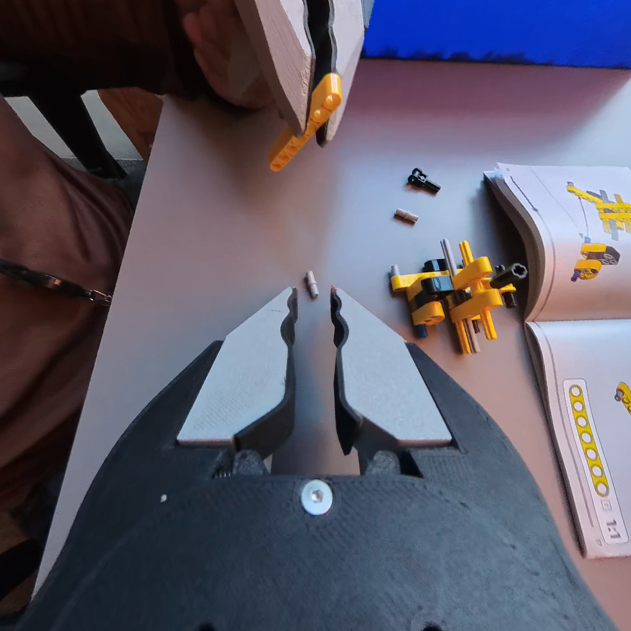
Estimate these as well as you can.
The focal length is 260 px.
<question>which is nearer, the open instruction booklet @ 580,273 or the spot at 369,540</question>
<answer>The spot at 369,540</answer>
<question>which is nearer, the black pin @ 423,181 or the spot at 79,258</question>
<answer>The black pin @ 423,181</answer>
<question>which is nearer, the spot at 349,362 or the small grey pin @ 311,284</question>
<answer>The spot at 349,362</answer>
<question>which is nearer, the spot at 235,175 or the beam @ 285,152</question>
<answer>The beam @ 285,152</answer>
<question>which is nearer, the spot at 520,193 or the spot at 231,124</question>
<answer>The spot at 520,193</answer>
